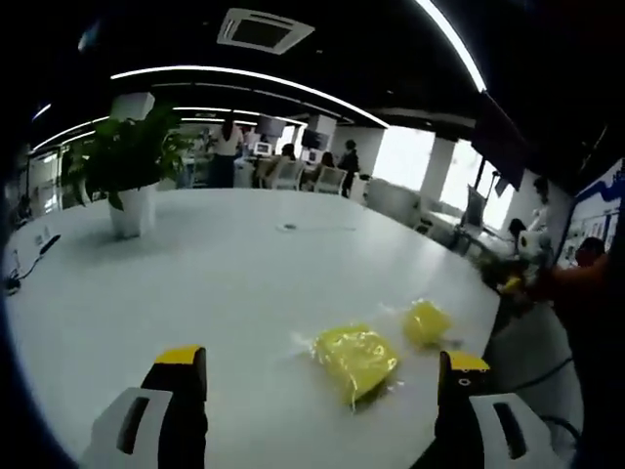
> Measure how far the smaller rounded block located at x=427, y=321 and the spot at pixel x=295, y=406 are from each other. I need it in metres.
0.227 m
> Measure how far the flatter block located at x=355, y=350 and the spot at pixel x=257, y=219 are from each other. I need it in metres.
0.528 m
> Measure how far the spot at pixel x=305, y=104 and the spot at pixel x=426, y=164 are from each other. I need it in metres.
3.667 m
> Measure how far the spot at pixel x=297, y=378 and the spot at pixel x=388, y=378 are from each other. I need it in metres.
0.116 m
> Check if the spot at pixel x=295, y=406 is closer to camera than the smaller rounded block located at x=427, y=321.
yes
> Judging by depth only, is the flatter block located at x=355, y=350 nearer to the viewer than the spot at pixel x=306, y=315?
yes
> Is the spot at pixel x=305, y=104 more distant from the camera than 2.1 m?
yes
